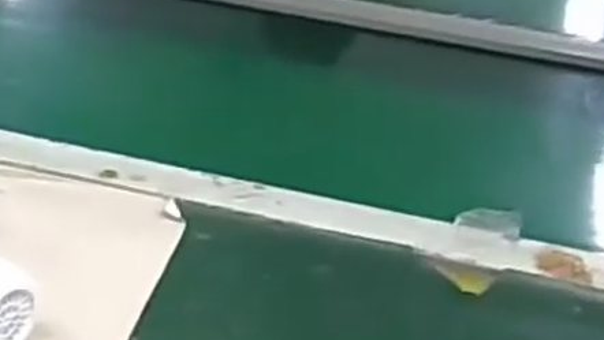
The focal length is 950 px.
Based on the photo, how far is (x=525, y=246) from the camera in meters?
0.668

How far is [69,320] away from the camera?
55.3cm

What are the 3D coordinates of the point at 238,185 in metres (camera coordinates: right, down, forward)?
(-0.046, 0.011, 0.689)

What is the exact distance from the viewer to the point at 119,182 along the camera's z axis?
68.0cm

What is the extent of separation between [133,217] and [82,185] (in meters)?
0.057

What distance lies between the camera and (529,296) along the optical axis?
0.621 metres

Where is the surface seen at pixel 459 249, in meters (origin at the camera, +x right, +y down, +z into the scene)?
(0.106, 0.054, 0.657)

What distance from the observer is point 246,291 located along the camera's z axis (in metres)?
0.598

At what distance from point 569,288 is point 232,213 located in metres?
0.227

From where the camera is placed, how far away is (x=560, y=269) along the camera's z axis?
2.138ft

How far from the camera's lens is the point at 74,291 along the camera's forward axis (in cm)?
57.4

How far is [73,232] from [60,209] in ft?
0.095

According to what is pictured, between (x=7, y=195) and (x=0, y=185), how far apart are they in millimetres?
17

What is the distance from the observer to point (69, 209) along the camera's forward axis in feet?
2.110

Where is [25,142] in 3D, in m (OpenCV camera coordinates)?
(-0.212, -0.021, 0.717)

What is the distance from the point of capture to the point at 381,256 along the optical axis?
25.36 inches

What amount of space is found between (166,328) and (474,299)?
200 millimetres
